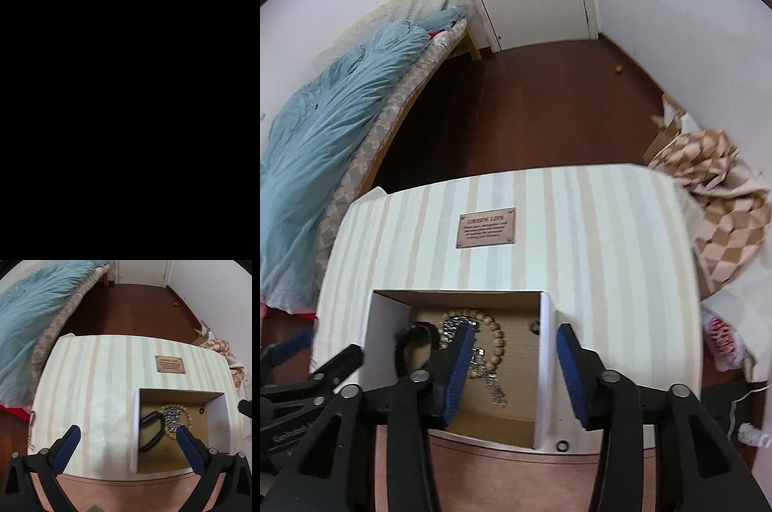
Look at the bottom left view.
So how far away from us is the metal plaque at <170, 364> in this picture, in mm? 275 millimeters.
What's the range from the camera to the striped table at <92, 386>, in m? 0.247 meters.
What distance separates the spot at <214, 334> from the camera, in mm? 796 millimeters.
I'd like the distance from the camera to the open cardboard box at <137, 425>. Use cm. 14.9 centimeters.
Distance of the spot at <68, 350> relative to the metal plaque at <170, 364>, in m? 0.271 meters.
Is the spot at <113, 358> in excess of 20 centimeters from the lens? Yes.
